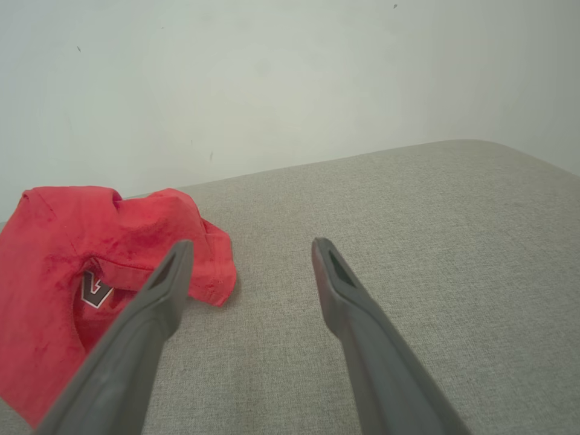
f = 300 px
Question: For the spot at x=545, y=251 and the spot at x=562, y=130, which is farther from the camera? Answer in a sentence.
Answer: I'd go with the spot at x=562, y=130.

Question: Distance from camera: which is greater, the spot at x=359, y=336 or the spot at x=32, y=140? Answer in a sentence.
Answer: The spot at x=32, y=140 lies farther out.

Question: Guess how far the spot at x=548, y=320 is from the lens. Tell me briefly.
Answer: Maybe 193 mm.

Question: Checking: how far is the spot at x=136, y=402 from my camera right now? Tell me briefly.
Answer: About 59 mm from the camera.

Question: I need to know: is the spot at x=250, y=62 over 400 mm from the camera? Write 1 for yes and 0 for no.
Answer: 1

